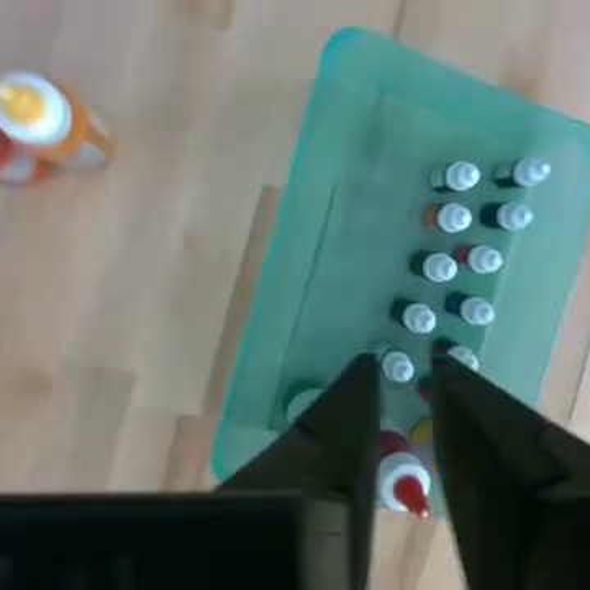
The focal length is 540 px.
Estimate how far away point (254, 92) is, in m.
0.329
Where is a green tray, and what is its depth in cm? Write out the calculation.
Pixel: (335, 213)
Endpoints: (267, 247), (556, 329)
Size in pixels = √((556 - 267)² + (329 - 247)²) = 300 px
Real size ≈ 18.8 cm
Distance = focal length × real size / size in pixels = 540 × 18.8 / 300 = 33.8 cm
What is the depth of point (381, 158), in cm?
35.6
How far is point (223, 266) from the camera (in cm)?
33.7
